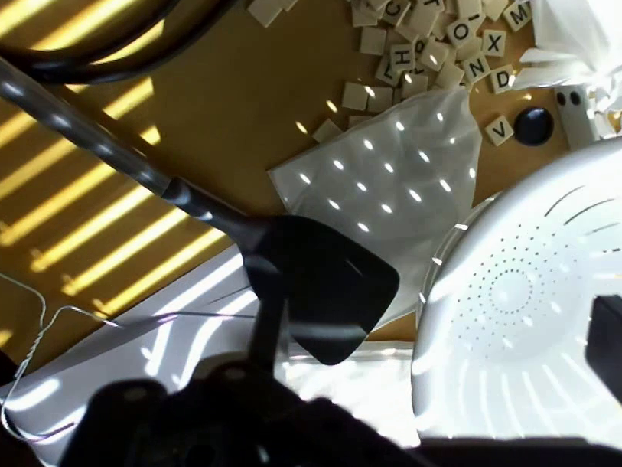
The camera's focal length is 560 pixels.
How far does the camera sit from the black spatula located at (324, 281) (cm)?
~41.6 cm
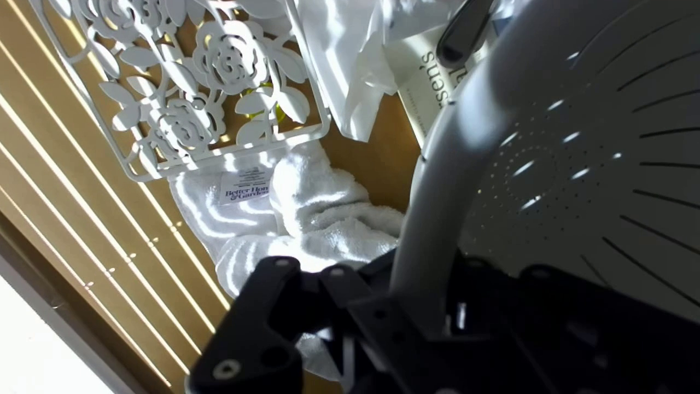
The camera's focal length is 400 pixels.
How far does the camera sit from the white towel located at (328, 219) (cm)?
~30.8 cm
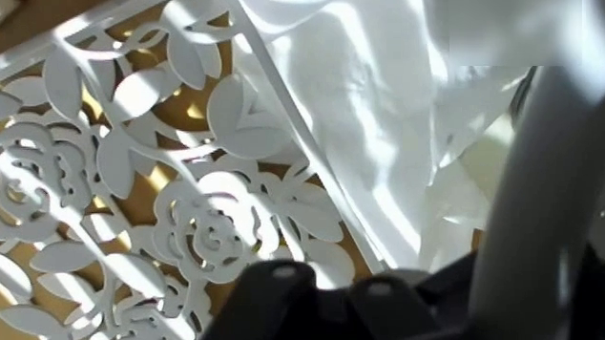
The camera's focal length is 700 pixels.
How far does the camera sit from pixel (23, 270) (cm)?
~29.2 cm
